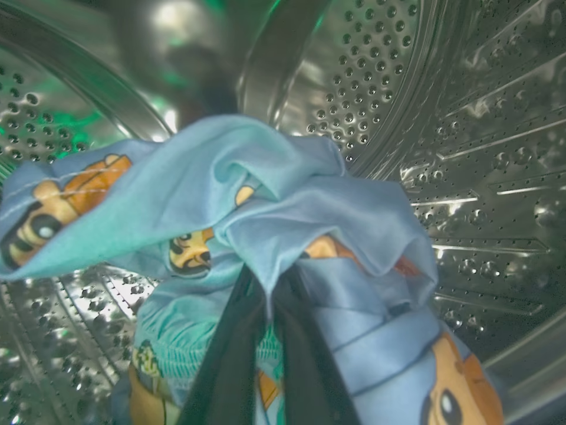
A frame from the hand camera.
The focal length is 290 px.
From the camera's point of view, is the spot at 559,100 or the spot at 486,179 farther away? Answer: the spot at 486,179
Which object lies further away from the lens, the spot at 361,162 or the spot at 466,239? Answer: the spot at 361,162
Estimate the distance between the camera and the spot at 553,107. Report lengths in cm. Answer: approx. 19.2 centimeters
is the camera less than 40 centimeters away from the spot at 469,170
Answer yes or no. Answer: yes
